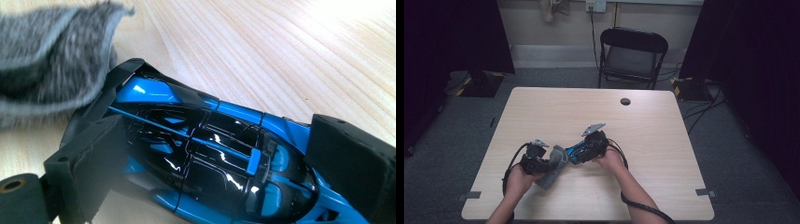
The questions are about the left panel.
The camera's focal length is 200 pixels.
the car near [206, 154] range from camera (inches):
3
viewer distance to the surface at [184, 200] (inches):
3
the surface at [204, 174] depth (from camera) (inches):
3
estimated depth of the surface at [304, 130] (inches):
4
d(the surface at [196, 103], the car near [206, 154]) (inches):
1
range to the surface at [304, 92] (inches):
5
more distant of the surface at [347, 135] / the surface at [162, 146]:
surface at [162, 146]
